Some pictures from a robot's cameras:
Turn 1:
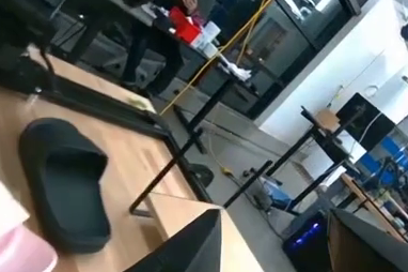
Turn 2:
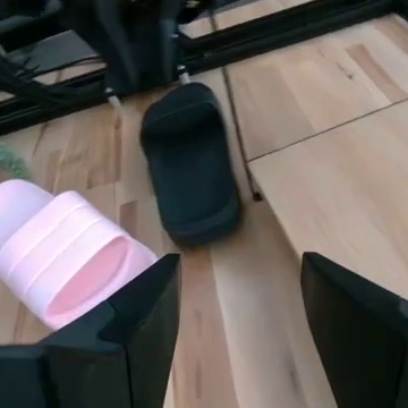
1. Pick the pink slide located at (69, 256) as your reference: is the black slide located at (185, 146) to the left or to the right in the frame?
right
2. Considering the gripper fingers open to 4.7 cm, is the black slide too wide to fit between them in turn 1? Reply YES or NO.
YES.
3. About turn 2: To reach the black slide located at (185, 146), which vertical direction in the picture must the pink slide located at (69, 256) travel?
up
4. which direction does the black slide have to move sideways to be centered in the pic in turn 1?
right
